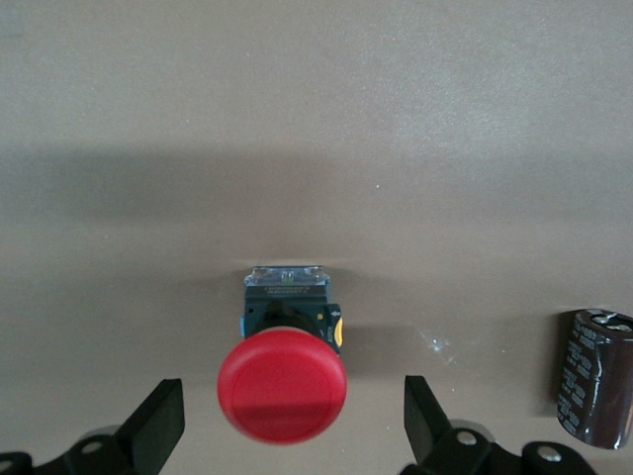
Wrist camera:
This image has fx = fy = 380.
In the tool frame, the up-or-down offset from the tool line to the red button at (282, 381) is 2.6 centimetres up.
The fingertips would draw level with the capacitor at (596, 381) after a forward move of 1.5 centimetres.
To line up with the capacitor at (596, 381), the gripper must shift right.
Centering the claw on the yellow button at (339, 326) means moving it 1.8 centimetres to the right and 3.0 centimetres up.
